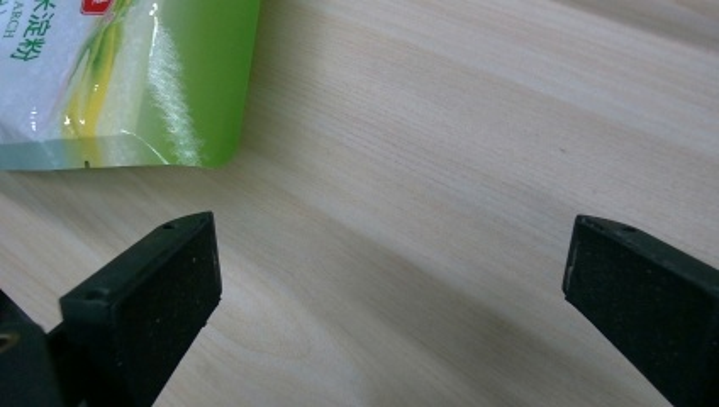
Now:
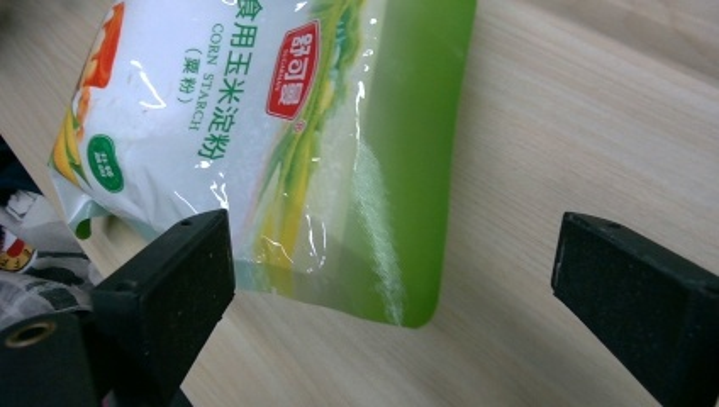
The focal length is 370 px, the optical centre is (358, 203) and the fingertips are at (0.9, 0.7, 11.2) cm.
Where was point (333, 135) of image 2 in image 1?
[135, 17]
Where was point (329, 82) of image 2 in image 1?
out of view
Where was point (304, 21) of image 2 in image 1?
out of view
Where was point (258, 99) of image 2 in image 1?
[73, 3]
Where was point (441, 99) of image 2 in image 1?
out of view
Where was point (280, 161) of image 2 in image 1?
[89, 48]
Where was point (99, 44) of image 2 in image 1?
out of view
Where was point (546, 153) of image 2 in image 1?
[360, 45]
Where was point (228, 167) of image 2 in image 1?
[42, 65]
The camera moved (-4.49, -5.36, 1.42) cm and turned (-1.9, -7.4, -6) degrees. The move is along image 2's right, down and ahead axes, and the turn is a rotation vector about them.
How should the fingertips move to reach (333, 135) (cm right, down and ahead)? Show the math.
Match in image 1: (135, 17)
Lens distortion: small
With the camera's turn undone = (135, 17) rotated by (1.9, 7.4, 6) degrees = (212, -5)
Shift in y = -5 - 135 = -140 px
Pixels from centre = -5 - 203 = -208 px
Depth = (focal length * move down - pixels from centre * move ahead) / shift = (370 * (-5.36) - (-208) * 1.42) / (-140) = (-1983.2 - (-295.36)) / (-140) = -1687.84 / (-140) = 12.1 cm
Right of the camera = (x - centre x) * depth / focal length = (333 - 358) * 12.1 / 370 = -0.8 cm
Down from the camera = (y - centre y) * depth / focal length = (135 - 203) * 12.1 / 370 = -2.2 cm
From the fingertips = (right, down, depth) - fingertips = (-0.8, -2.2, 12.1) - (0.9, 0.7, 11.2) = (-1.7, -2.9, 0.9) cm
Between the fingers? no
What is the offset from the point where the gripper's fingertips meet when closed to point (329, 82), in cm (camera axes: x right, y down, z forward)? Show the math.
Match in image 1: out of view, so can't triangulate
Depth ~ 12.5 cm
Right of the camera = (x - centre x) * depth / focal length = (329 - 358) * 12.5 / 370 = -1.0 cm
Down from the camera = (y - centre y) * depth / focal length = (82 - 203) * 12.5 / 370 = -4.1 cm
From the fingertips = (right, down, depth) - fingertips = (-1.0, -4.1, 12.5) - (0.9, 0.7, 11.2) = (-1.9, -4.8, 1.3) cm
Between the fingers? no
